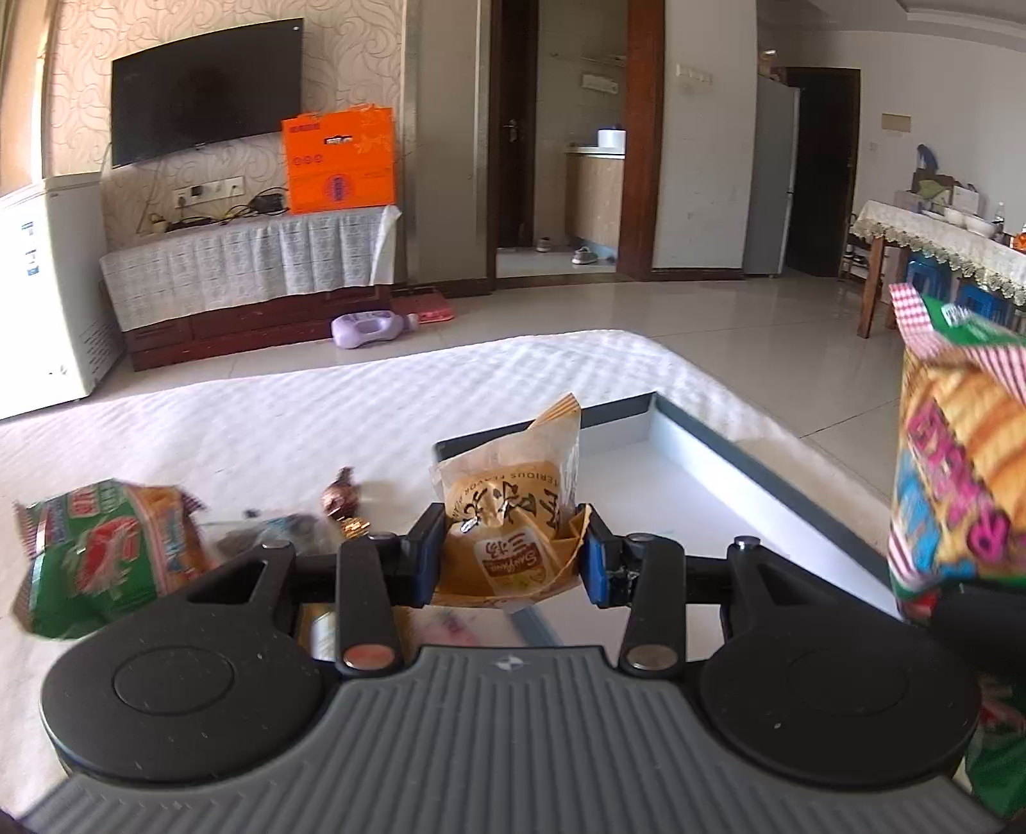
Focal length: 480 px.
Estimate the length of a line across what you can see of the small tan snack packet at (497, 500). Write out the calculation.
Actual size ≈ 3.9 cm
Edges: (444, 501), (573, 500)
Size in pixels = √((573 - 444)² + (501 - 500)²) = 129 px
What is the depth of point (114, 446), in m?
0.333
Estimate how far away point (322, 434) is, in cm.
37.1
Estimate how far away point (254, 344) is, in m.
1.706
